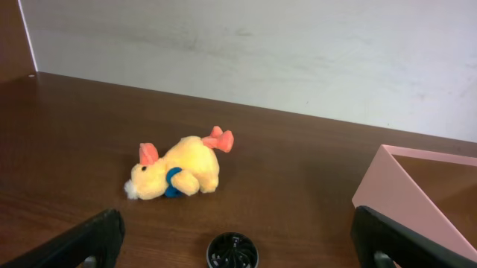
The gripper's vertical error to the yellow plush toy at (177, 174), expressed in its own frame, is 10.4 cm down.
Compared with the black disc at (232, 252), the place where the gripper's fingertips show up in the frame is higher.
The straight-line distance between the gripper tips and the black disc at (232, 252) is 16.4 cm.
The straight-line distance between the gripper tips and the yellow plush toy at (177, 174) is 21.9 cm.
